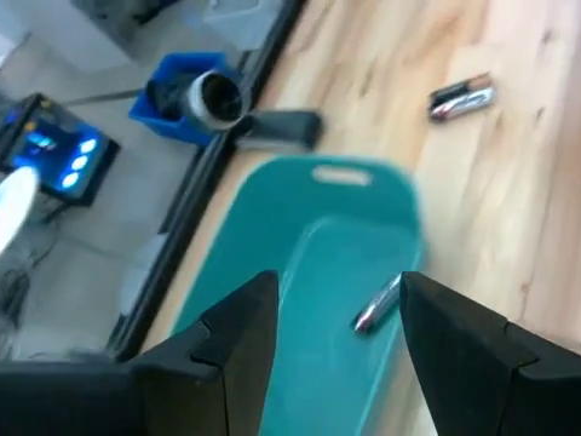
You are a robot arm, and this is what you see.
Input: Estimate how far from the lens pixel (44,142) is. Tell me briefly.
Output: Looking through the camera, pixel (44,142) is about 2.50 metres away.
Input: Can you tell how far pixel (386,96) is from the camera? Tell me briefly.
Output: From the lens, pixel (386,96) is about 0.37 metres away.
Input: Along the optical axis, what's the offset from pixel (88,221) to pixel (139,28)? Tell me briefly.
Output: The range offset of pixel (139,28) beyond pixel (88,221) is 1.00 metres.
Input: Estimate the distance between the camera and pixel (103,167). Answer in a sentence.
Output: From the viewpoint of this photo, pixel (103,167) is 2.74 metres away.
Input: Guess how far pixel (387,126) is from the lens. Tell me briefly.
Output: Measured from the camera, pixel (387,126) is 0.36 metres away.
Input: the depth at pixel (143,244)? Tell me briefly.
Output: The image puts pixel (143,244) at a depth of 2.10 metres.
